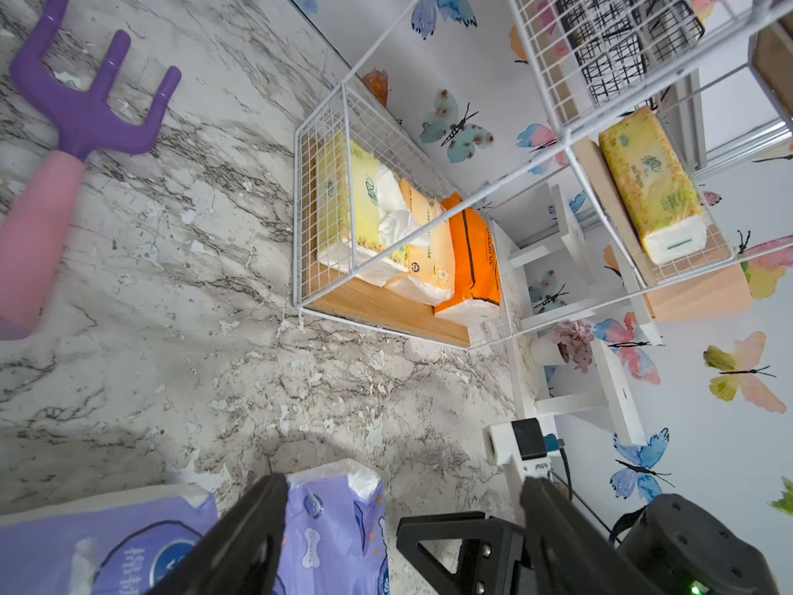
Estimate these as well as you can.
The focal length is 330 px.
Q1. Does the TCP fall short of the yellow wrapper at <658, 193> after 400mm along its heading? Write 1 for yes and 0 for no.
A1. 0

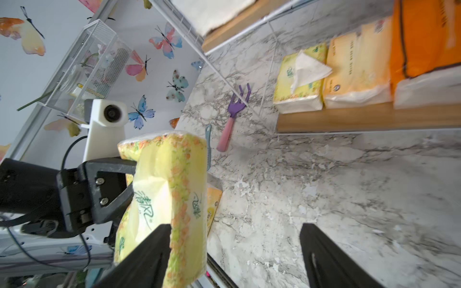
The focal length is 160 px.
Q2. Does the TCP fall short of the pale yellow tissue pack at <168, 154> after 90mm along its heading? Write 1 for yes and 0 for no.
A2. 0

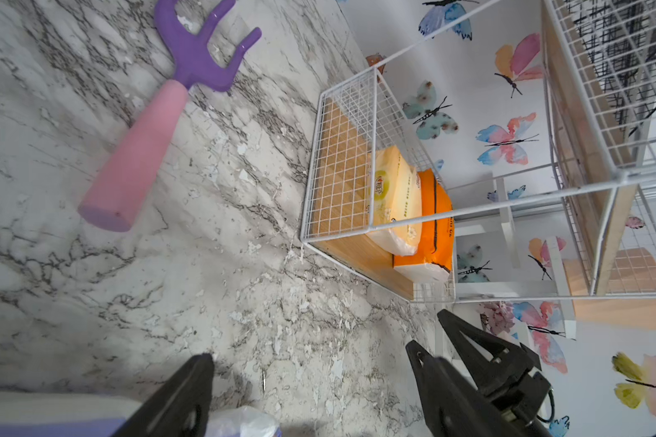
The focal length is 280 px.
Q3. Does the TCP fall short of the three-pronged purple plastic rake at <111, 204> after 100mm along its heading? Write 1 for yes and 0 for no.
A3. 0

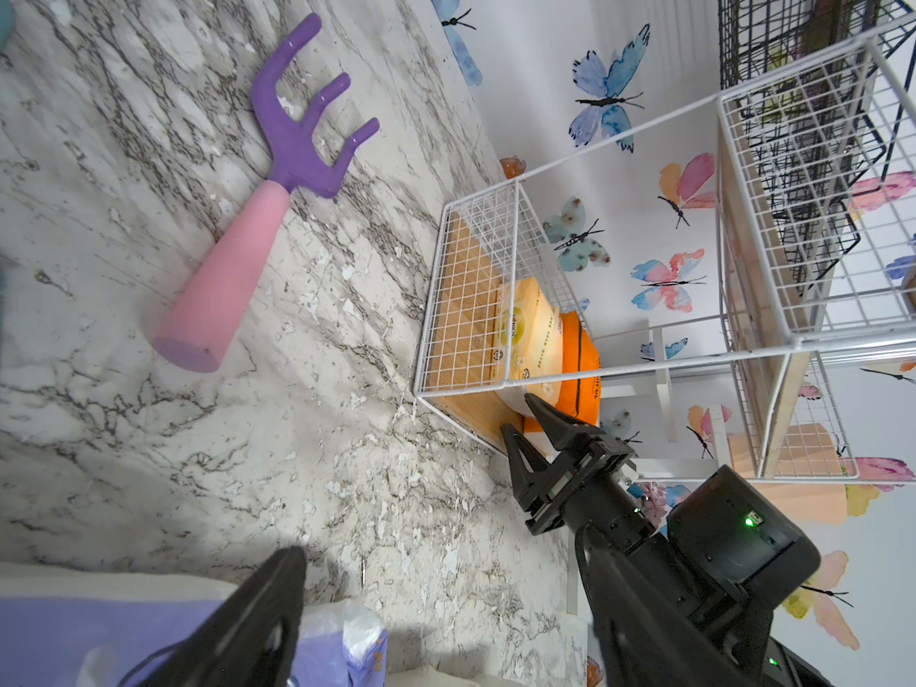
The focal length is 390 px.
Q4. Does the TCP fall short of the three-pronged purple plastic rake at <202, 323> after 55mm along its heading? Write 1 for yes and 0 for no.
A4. 1

